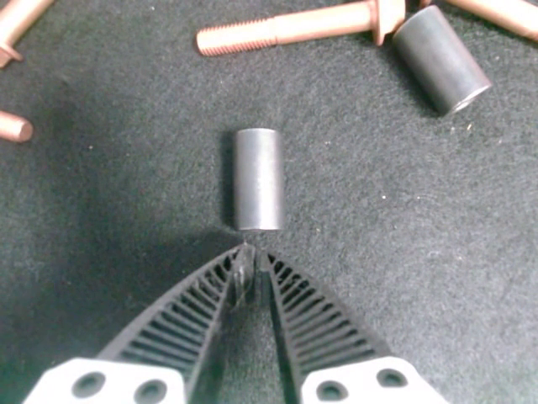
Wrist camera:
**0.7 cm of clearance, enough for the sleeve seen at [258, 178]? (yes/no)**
no

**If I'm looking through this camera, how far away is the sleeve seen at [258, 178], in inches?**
Close to 5 in.

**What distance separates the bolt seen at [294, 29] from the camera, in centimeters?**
About 15 cm from the camera.

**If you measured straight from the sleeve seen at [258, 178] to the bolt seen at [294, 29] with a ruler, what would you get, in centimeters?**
About 6 cm apart.

